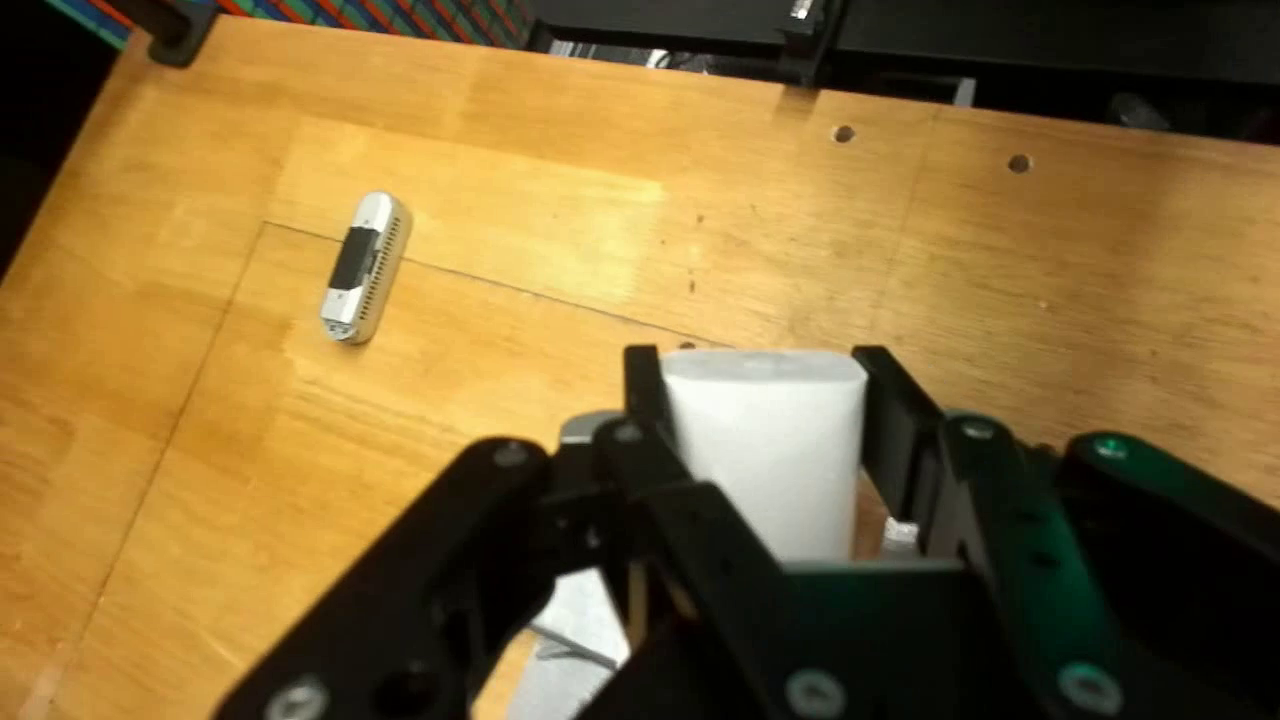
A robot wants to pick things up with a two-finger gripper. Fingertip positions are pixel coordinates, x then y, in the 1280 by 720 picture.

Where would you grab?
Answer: [[317, 325], [387, 349]]

